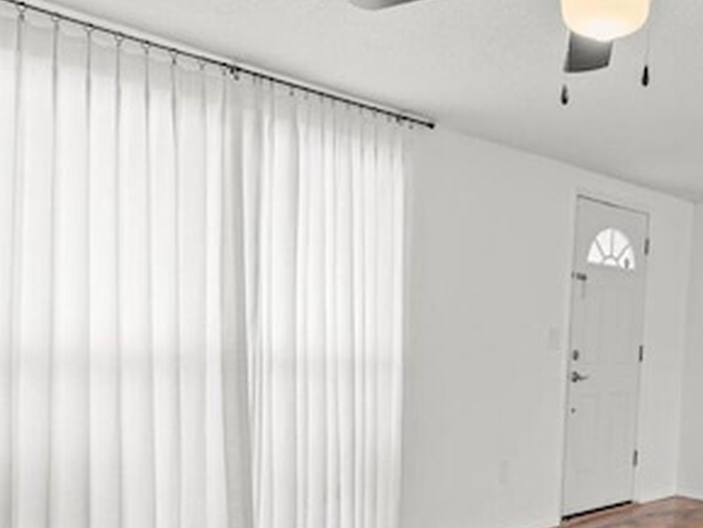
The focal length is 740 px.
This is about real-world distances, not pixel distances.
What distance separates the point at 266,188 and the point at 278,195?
7 cm

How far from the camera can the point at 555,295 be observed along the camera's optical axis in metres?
4.93

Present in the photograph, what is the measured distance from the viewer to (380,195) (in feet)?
13.0

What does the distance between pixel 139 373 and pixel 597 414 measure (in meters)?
3.42

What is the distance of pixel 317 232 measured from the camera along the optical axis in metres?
3.73

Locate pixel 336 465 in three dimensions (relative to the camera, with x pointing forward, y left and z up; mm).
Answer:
(3742, 56, -1021)

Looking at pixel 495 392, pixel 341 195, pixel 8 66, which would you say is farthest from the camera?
pixel 495 392

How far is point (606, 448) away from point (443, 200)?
2.45 metres

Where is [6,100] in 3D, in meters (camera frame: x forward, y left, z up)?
(3.01, 1.23, 0.58)

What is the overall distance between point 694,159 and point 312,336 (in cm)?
276

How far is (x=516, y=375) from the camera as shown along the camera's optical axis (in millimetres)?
4665

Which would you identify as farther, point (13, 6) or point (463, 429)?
point (463, 429)

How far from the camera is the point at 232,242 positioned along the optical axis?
3.50 meters

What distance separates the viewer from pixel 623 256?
5469mm

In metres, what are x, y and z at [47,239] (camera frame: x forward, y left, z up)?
(3.05, 1.11, 0.08)

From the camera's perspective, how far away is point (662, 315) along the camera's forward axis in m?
5.81

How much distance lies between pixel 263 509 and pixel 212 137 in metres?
1.71

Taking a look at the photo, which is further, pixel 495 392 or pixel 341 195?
pixel 495 392

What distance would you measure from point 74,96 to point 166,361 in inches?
43.5

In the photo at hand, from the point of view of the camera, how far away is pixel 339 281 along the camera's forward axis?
12.5 ft

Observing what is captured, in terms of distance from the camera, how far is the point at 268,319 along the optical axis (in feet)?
11.8

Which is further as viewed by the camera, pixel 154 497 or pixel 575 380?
pixel 575 380

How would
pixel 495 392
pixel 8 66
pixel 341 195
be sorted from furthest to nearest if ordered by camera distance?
pixel 495 392, pixel 341 195, pixel 8 66
